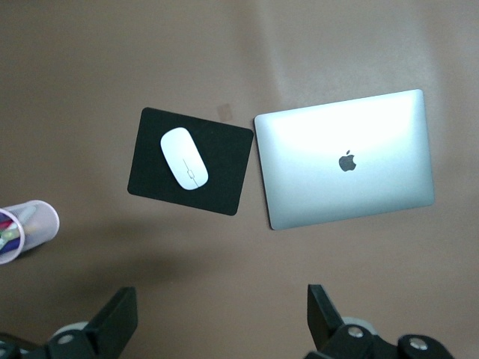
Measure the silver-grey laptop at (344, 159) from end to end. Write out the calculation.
True span ≈ 30.0 cm
Endpoints: (263, 173), (428, 146)
Apparent span = √((428 - 263)² + (173 - 146)²) = 167 px
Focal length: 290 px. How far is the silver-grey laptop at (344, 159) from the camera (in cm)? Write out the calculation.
Depth = focal length · true span / apparent span = 290 · 30.0 / 167 = 52.1 cm
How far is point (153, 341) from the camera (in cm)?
55.9
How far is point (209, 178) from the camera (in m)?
0.530
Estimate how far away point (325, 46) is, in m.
0.508
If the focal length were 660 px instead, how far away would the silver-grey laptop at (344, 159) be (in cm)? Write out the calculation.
Depth = focal length · true span / apparent span = 660 · 30.0 / 167 = 118.6 cm
